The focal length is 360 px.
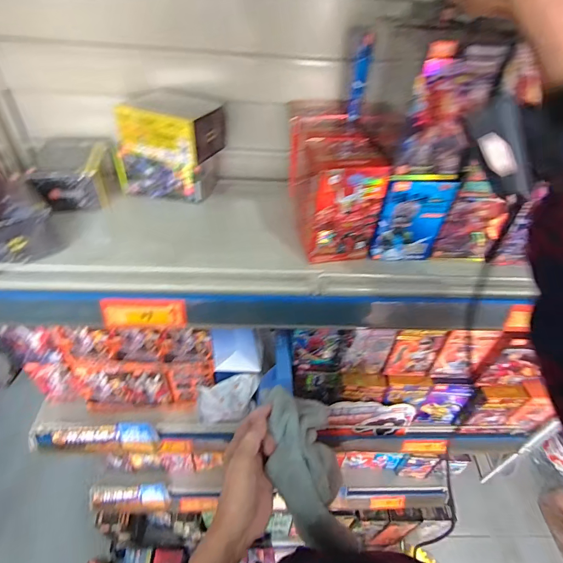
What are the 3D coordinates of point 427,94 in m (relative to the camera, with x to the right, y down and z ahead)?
(0.130, -0.166, 0.330)

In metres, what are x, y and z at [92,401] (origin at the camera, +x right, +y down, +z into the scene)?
(-0.335, 0.212, 0.619)

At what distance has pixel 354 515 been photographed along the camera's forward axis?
36.13 inches

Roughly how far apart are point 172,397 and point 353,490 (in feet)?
1.956

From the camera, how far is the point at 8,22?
475mm

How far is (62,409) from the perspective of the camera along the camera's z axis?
63.9 cm

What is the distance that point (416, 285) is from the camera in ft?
1.395

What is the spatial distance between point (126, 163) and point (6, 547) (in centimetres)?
129.8

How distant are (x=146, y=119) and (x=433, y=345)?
0.507 m

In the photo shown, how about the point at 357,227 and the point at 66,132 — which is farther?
the point at 66,132

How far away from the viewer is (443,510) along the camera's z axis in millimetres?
926

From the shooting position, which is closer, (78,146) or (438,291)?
(438,291)

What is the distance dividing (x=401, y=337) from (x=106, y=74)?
62.0 cm

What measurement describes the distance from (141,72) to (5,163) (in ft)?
0.851

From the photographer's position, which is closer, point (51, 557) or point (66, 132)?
point (66, 132)

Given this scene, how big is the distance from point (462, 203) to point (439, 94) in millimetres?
129

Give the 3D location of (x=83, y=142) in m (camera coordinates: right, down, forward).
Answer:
(-0.301, -0.210, 0.543)

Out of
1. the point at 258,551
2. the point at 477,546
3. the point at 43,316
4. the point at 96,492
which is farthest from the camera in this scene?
the point at 477,546

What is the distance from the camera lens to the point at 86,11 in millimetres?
526

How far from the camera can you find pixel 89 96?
578 mm

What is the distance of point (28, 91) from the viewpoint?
52.4cm

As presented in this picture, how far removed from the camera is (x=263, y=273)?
1.378 ft

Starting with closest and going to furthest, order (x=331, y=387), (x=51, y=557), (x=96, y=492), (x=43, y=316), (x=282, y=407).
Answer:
1. (x=282, y=407)
2. (x=43, y=316)
3. (x=331, y=387)
4. (x=96, y=492)
5. (x=51, y=557)
